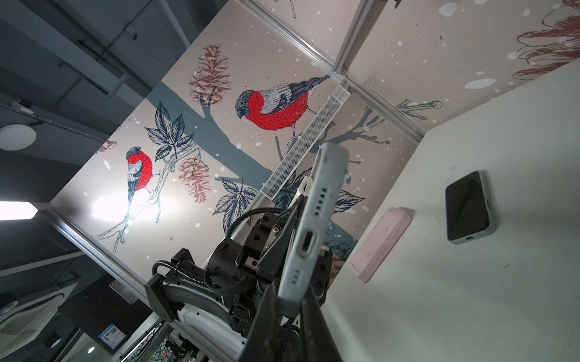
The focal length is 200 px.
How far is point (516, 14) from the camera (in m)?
0.408
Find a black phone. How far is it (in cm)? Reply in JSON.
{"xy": [468, 202], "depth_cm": 38.5}
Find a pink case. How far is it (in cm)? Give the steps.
Position in the image: (385, 234)
Opposite edges: (355, 275), (402, 210)
Size in pixels = √((402 - 355)² + (275 - 210)²) = 80 px
Physical size ≈ 19.9 cm
Depth = focal length · physical size / size in pixels = 200 · 19.9 / 80 = 49.7 cm
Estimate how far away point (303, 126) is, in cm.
81.2
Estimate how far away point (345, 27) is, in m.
0.669
